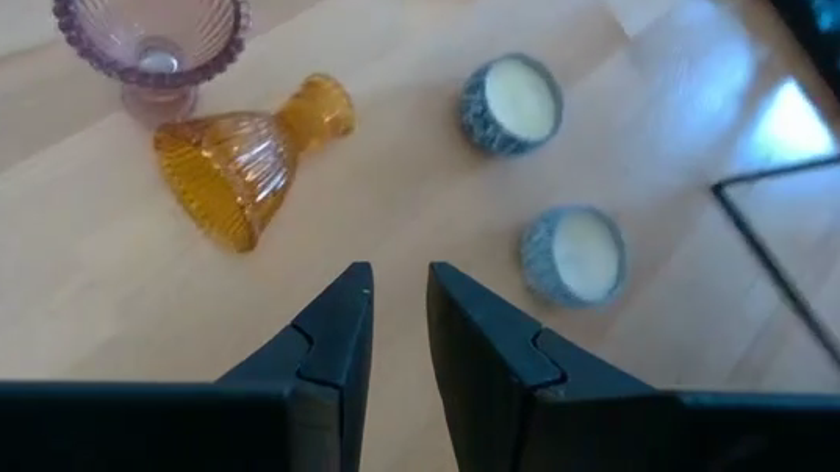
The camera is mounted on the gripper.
1. how far is the blue-patterned holder at pixel (493, 138) off the gripper centerline, left or right? Use millimetres.
right 75 millimeters
2. Should the hand be moved left or right to match up with the amber?
left
3. Quick one: depth of the amber? Use millimetres.
216 millimeters
4. How far ahead along the tool axis is the blue-patterned holder at pixel (493, 138) from the TCP? Use millimetres.
203 millimeters
